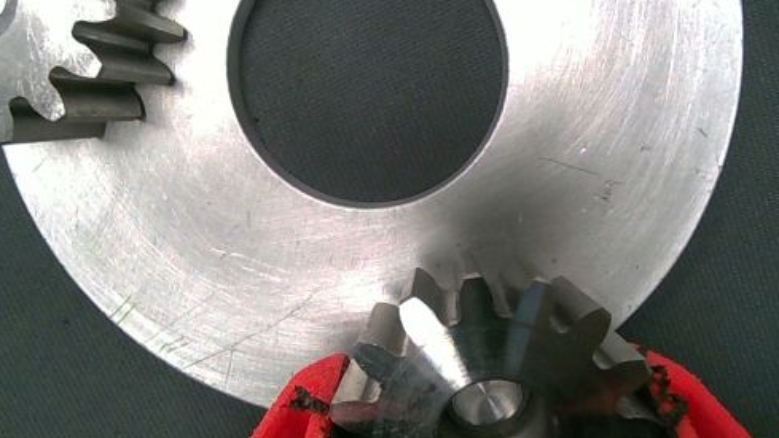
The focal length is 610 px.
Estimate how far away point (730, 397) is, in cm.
13.1
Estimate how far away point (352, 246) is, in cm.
11.7
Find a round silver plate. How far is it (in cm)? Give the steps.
Location: (242, 277)
Edges: (147, 120), (733, 120)
Size in pixels = 733 - 147 = 586 px
Physical size ≈ 10.9 cm
Depth = focal length × physical size / size in pixels = 610 × 10.9 / 586 = 11.3 cm
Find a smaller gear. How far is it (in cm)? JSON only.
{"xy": [488, 397], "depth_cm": 8.2}
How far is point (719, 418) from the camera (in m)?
0.075
